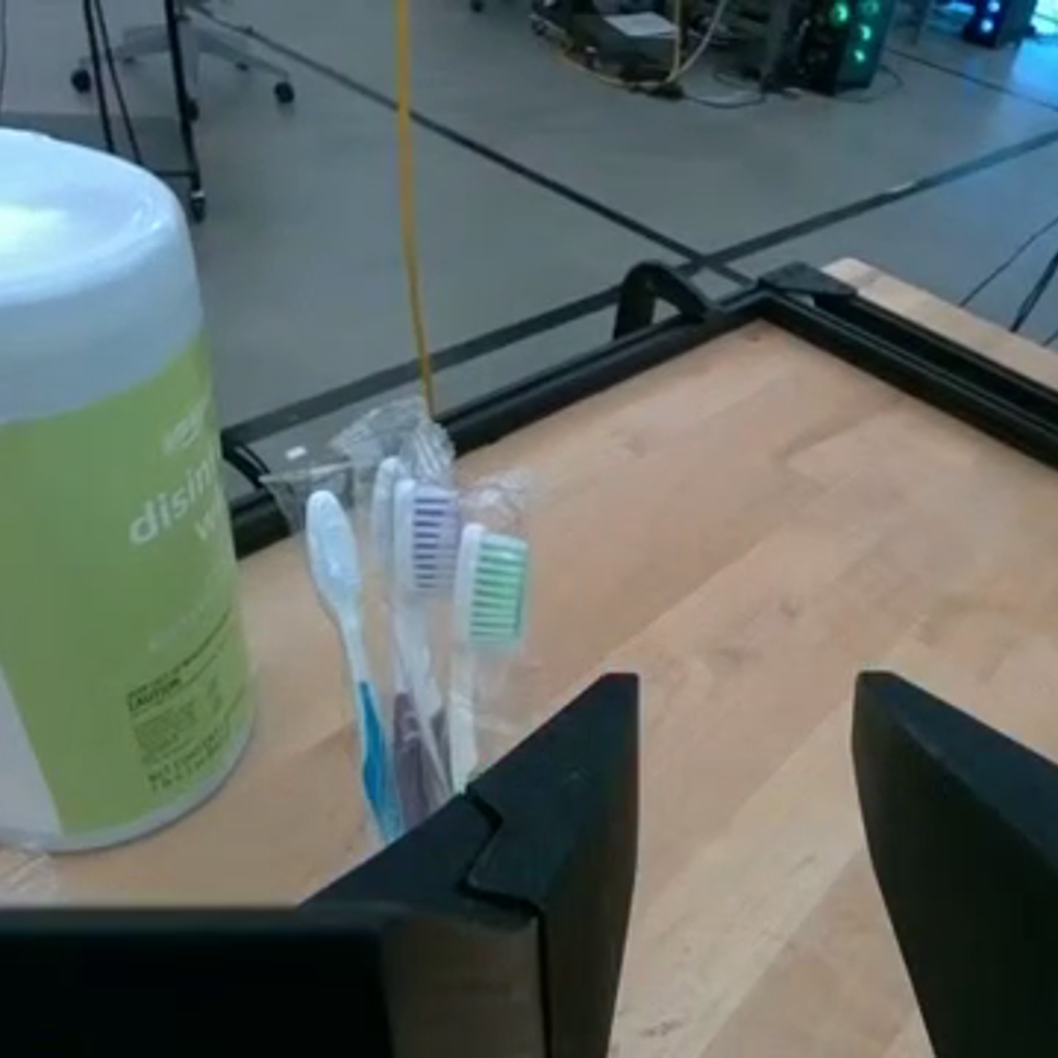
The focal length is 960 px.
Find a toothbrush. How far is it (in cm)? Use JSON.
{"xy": [330, 530], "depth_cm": 25.6}
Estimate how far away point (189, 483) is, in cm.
27.9
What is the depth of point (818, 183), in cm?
372.8
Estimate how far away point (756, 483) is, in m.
0.576
